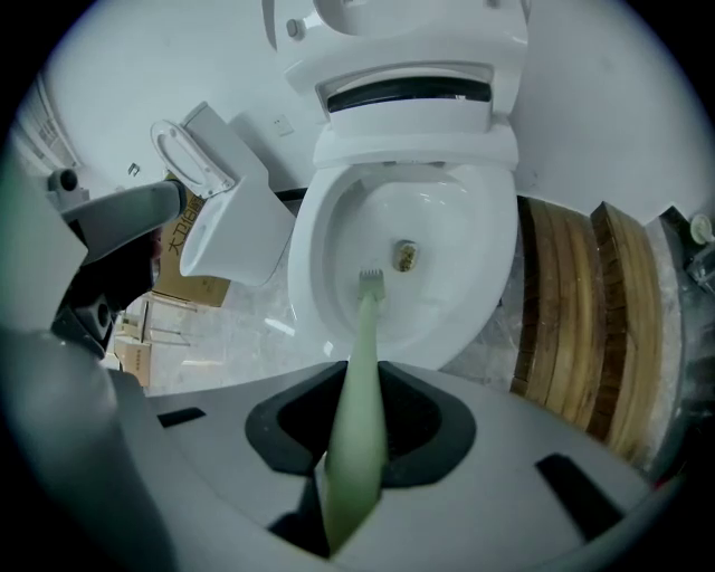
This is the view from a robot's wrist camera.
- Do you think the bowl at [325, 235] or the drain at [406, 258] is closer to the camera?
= bowl
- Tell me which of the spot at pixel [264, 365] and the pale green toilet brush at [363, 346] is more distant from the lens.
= spot at pixel [264, 365]
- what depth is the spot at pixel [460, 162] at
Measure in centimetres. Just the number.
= 24.4
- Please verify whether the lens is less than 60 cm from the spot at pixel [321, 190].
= Yes
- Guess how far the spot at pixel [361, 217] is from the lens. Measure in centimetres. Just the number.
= 42.5
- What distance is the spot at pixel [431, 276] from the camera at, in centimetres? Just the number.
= 38.9
